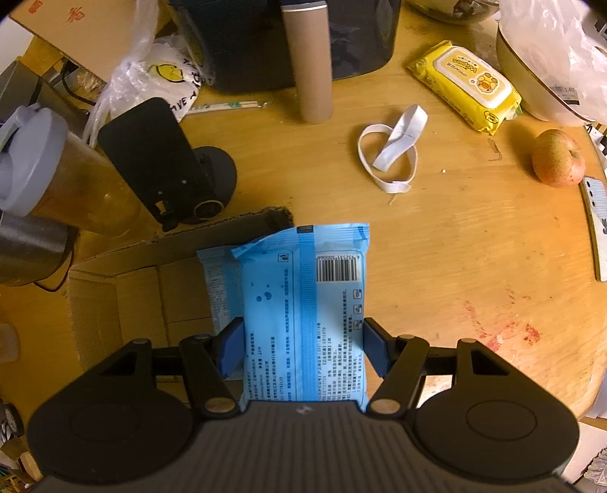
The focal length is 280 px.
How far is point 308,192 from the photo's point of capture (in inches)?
10.98

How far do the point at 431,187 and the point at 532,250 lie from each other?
150 mm

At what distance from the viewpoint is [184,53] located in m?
0.276

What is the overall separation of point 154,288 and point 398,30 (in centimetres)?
49.1

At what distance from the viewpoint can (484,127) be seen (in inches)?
10.00

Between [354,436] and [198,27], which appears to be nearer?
[354,436]

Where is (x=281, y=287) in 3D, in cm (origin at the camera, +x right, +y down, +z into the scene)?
(-1.1, 1.4, 13.9)

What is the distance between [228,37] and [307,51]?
96 mm

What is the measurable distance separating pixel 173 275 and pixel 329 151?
21.0 cm

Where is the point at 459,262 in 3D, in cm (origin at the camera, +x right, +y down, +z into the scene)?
(16.0, 0.5, 25.7)

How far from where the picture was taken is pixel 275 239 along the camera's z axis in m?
0.142

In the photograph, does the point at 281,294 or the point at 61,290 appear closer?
the point at 281,294

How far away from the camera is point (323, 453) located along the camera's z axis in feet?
0.139

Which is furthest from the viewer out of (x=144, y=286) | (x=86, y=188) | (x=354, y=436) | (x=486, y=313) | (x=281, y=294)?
(x=144, y=286)

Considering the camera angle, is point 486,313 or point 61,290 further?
point 61,290

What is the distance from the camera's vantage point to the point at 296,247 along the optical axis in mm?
141

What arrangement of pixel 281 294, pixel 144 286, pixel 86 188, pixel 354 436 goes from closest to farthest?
1. pixel 354 436
2. pixel 281 294
3. pixel 86 188
4. pixel 144 286

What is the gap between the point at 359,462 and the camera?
1.57 inches

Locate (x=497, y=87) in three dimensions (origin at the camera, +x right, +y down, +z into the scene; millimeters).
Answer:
(232, -203, 228)

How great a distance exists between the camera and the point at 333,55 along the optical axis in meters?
0.242

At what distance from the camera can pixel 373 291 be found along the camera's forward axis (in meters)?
0.260

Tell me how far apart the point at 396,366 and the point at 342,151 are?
25.3cm

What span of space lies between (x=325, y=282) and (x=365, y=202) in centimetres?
15.9
